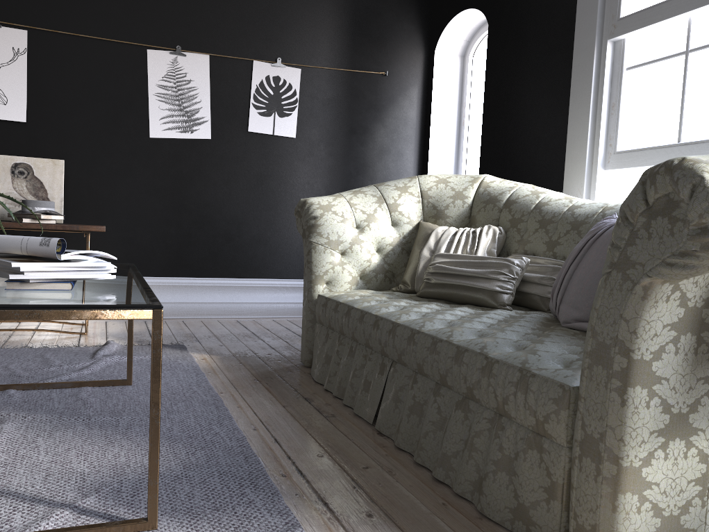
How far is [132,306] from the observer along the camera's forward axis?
4.75ft

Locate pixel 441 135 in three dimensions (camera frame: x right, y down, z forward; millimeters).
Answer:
(787, -1186, 5607)

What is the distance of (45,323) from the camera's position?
173 inches

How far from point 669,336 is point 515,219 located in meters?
1.96

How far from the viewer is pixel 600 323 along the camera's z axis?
4.51 ft

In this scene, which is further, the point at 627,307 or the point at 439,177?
the point at 439,177

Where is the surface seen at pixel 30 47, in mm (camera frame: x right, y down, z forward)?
(-2308, -1554, 4416)

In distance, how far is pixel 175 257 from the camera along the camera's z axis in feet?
16.0

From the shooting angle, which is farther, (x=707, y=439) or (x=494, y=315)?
(x=494, y=315)

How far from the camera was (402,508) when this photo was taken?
5.62 ft

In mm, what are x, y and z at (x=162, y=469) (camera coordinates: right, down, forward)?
(-589, 625, 1881)

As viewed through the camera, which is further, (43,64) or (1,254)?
(43,64)

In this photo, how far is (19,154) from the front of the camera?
443cm

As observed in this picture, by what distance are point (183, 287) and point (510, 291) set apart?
9.87 ft

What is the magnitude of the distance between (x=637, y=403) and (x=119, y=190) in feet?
13.9

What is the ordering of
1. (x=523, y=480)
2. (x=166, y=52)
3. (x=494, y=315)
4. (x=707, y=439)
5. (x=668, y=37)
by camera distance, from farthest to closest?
(x=166, y=52) → (x=668, y=37) → (x=494, y=315) → (x=523, y=480) → (x=707, y=439)

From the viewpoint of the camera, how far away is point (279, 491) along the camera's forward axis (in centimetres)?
178

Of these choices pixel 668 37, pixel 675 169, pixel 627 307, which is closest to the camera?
pixel 675 169

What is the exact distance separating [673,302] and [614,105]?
2.52 metres

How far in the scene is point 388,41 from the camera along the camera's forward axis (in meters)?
5.45

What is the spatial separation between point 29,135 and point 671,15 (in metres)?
4.16

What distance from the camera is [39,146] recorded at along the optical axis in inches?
176

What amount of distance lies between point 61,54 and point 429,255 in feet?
10.4
